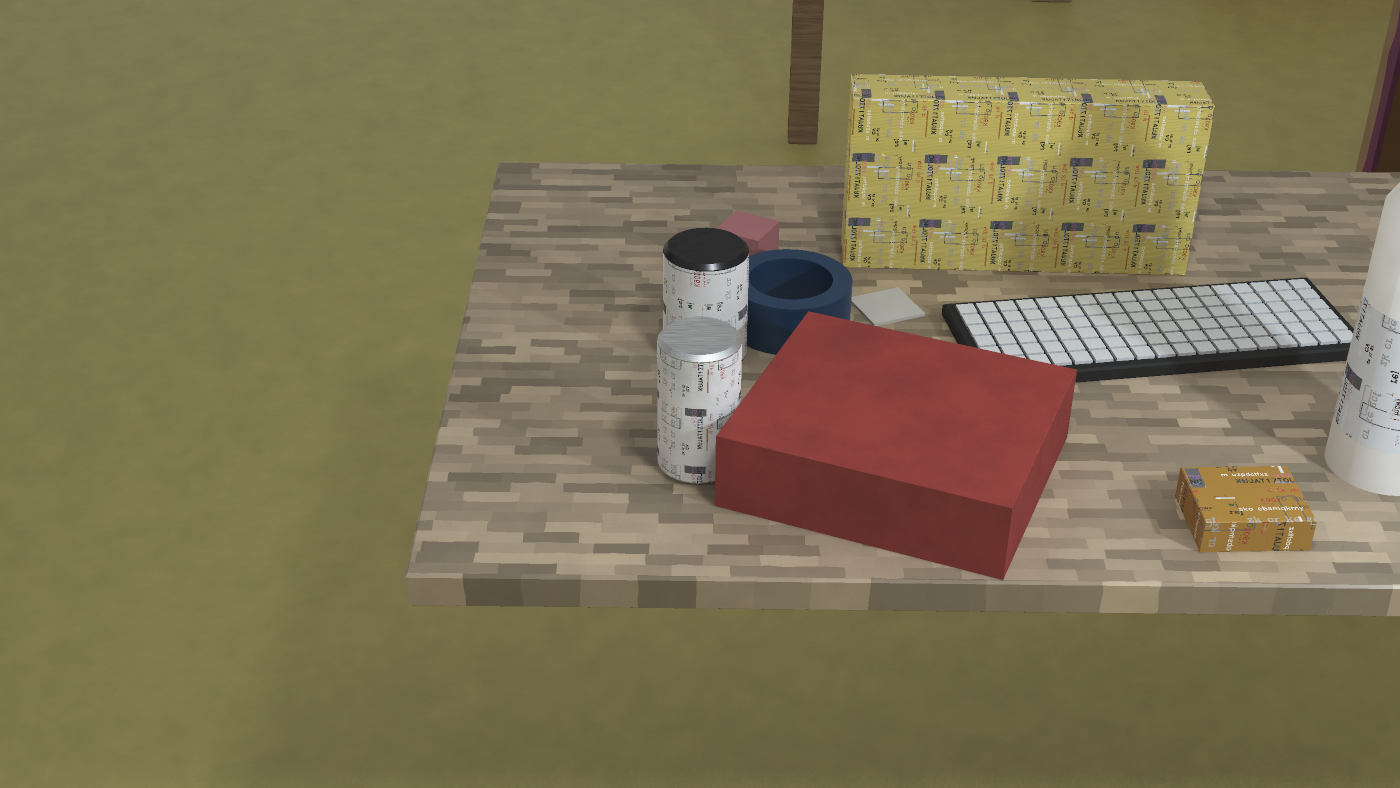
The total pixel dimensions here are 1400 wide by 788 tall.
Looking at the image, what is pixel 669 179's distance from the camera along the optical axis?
1916mm

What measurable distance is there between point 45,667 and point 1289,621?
159.2 centimetres

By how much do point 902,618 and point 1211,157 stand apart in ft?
5.192

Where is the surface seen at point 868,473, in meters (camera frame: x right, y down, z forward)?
(0.125, 0.059, 1.355)

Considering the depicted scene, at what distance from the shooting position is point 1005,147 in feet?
5.527

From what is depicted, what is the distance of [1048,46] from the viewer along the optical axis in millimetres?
4023

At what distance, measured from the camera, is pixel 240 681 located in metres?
2.257

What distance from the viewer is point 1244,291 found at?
169.3cm

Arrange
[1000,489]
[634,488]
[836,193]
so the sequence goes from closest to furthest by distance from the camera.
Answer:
1. [1000,489]
2. [634,488]
3. [836,193]

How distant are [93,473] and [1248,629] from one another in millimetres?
1620

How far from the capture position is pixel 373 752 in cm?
215.5

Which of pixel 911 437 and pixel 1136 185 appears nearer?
pixel 911 437

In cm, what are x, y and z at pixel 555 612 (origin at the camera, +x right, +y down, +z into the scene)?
(-18.9, 28.5, 237.5)

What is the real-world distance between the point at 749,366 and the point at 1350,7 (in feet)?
10.319

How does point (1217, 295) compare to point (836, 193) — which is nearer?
point (1217, 295)

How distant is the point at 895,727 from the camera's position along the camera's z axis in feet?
7.217

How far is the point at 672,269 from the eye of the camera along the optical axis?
154.8 centimetres
